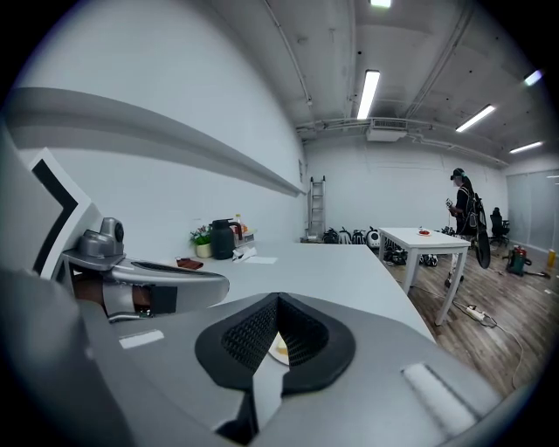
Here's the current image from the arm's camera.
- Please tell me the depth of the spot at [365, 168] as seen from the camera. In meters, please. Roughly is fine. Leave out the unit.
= 2.9
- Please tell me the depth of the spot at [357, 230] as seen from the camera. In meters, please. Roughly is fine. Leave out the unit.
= 3.0
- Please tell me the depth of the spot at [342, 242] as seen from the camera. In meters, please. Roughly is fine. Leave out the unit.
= 2.7
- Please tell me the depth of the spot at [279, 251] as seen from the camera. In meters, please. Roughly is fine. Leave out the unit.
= 0.8
